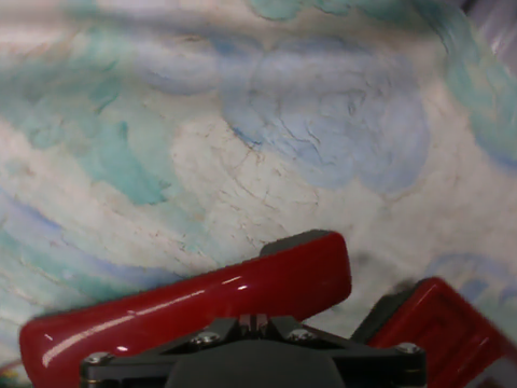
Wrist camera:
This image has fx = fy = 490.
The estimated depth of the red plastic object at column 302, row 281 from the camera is 0.290 m.
